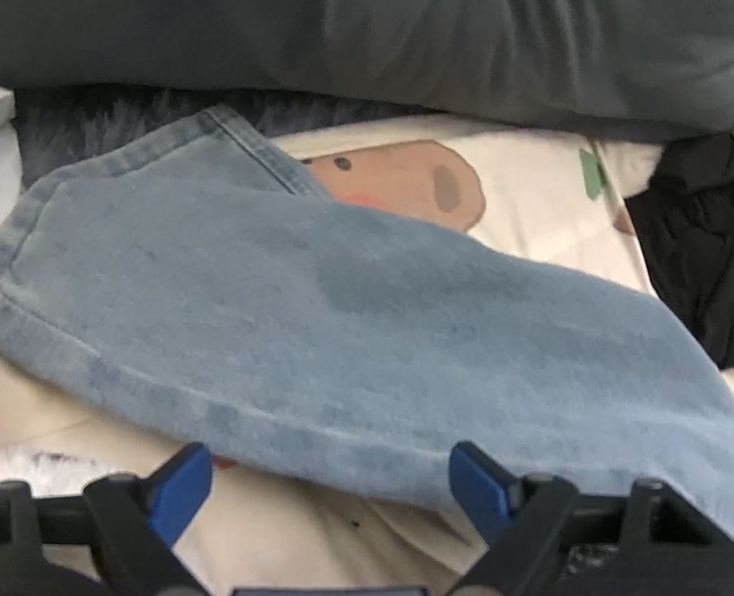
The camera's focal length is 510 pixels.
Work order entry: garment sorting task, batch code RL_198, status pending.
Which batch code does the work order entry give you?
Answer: The batch code in the work order is RL_198.
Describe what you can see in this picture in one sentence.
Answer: A piece of blue denim clothing lies across a cream sheet with a brown cartoon animal print, with dark grey fabric behind it, black fabric to the right, and my black and blue gripper fingers at the bottom.
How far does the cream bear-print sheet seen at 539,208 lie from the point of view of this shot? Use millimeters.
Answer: Roughly 372 mm.
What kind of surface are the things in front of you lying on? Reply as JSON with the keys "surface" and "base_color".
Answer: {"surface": "printed fabric sheet", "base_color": "cream"}
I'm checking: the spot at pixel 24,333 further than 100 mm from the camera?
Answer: Yes.
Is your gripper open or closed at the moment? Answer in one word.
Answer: Open
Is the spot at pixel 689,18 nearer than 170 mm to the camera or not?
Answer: No.
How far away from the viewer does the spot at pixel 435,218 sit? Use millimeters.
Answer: Roughly 316 mm.
